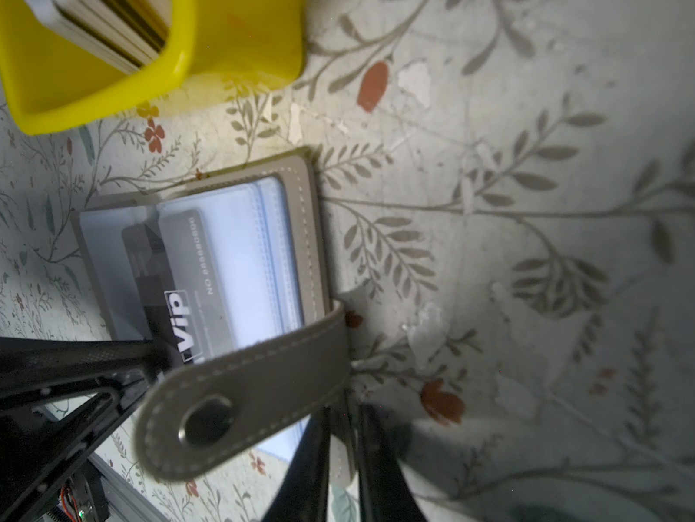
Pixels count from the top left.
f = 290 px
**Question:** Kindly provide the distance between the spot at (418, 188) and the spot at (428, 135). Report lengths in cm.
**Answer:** The distance is about 1.1 centimeters.

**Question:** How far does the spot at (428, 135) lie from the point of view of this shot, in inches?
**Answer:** The depth is 2.7 inches.

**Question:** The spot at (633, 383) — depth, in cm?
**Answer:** 5.9 centimeters from the camera.

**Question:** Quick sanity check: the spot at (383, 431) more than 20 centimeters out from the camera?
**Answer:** no

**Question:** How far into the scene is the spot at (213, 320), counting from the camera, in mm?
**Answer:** Approximately 111 millimeters.

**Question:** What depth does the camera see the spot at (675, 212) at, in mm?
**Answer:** The depth is 51 millimeters.

